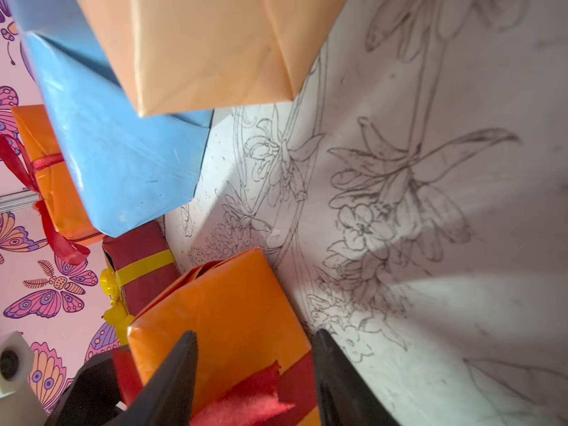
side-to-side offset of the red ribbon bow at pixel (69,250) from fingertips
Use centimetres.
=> 23.0 left
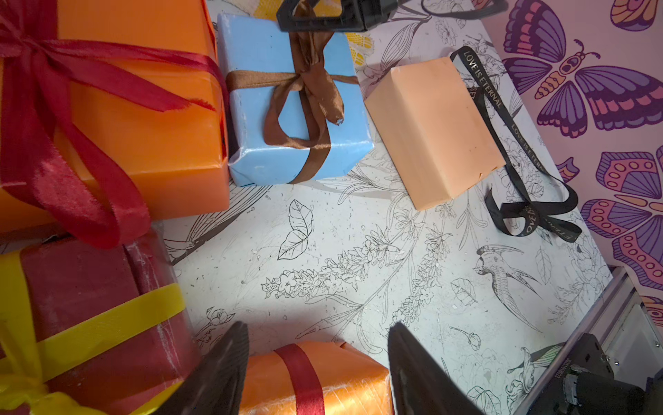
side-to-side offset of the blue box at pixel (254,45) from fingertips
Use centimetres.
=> 5.9 left
